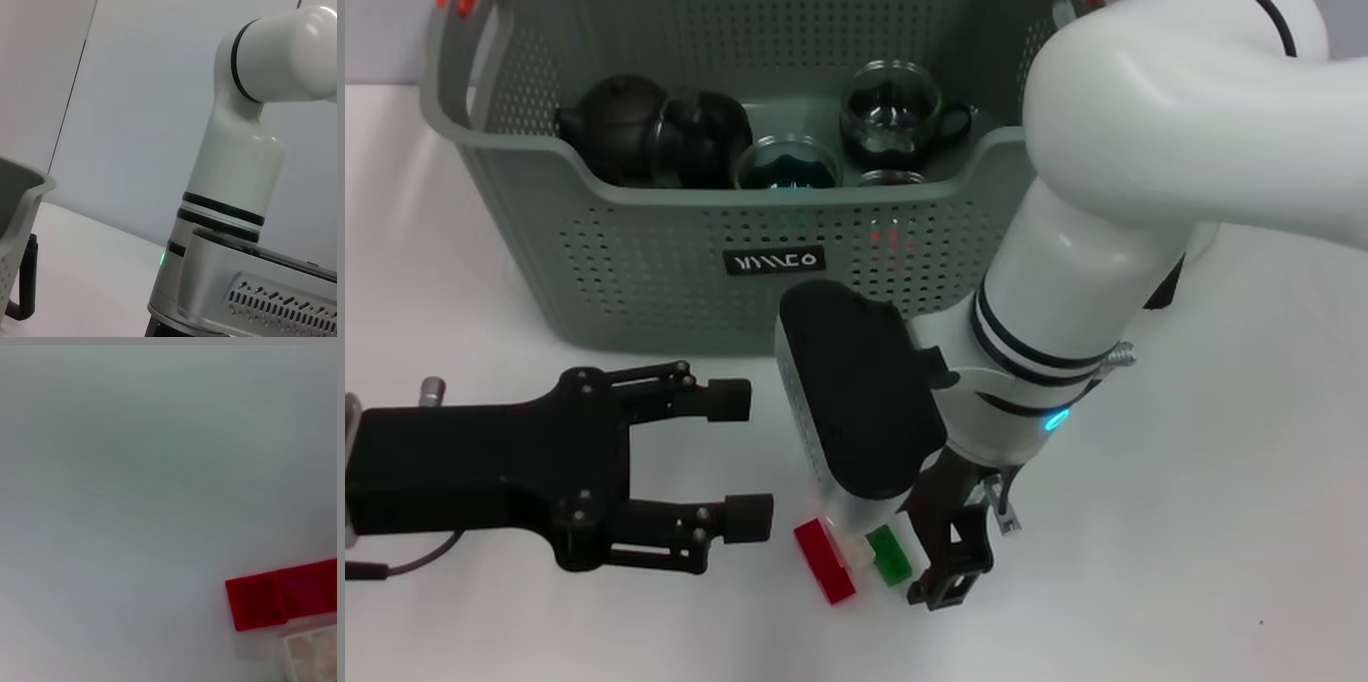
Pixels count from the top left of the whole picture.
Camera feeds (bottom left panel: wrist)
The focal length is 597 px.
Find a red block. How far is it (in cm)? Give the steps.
Position in the image: (307, 589)
Edges: (303, 564), (314, 615)
Span in pixels = √((314 − 303)² + (615 − 564)²) = 52 px
True span ≈ 1.6 cm
Depth = focal length × true span / span in pixels = 597 × 1.6 / 52 = 18.4 cm
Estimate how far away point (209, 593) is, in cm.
19.2
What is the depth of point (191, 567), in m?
0.194
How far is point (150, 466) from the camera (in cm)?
20.0
